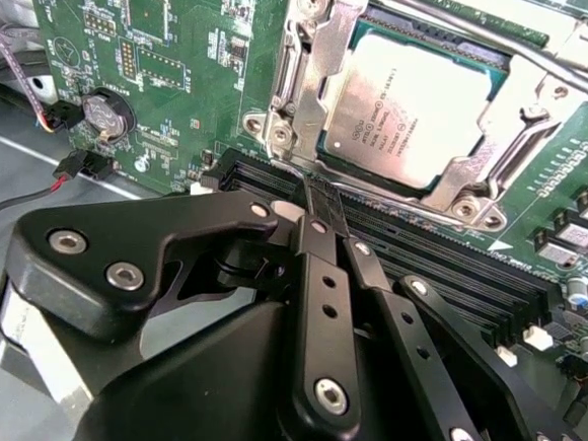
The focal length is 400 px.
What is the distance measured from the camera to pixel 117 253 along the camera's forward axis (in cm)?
7.5

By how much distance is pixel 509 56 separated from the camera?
0.344 ft

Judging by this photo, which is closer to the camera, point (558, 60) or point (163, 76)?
point (558, 60)

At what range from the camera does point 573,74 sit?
0.340ft

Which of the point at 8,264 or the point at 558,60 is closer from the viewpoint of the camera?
the point at 8,264

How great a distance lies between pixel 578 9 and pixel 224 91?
106 mm

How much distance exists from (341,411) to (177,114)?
0.445 ft

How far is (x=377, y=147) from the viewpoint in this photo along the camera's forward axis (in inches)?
5.20

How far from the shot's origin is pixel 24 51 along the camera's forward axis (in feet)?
0.618

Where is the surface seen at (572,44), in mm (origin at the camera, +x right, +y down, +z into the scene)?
(69, -44, 101)

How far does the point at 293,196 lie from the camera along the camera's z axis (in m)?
0.154

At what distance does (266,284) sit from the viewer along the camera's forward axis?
11.0 cm

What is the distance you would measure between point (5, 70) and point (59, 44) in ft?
0.224

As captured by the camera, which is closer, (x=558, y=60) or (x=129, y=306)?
(x=129, y=306)

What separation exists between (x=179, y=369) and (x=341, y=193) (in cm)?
10.9

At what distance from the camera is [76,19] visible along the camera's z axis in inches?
5.86

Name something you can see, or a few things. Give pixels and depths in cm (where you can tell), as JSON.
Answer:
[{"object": "cpu cover", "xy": [509, 129], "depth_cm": 11.6}, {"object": "thin wire locking lever", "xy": [281, 81]}]

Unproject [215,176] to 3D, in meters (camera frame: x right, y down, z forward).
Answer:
(-0.030, -0.017, 0.153)
